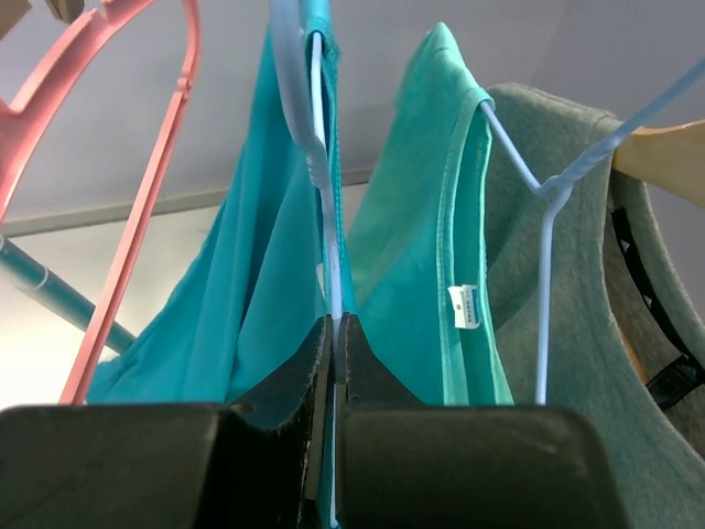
line length the point at (128, 334) to the lighter teal shirt near (430, 220): 344 millimeters
spatial distance the point at (24, 51) to the point at (609, 257): 568 millimeters
the grey garment near (595, 332) depth from viewpoint: 246 millimeters
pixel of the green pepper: green pepper not found
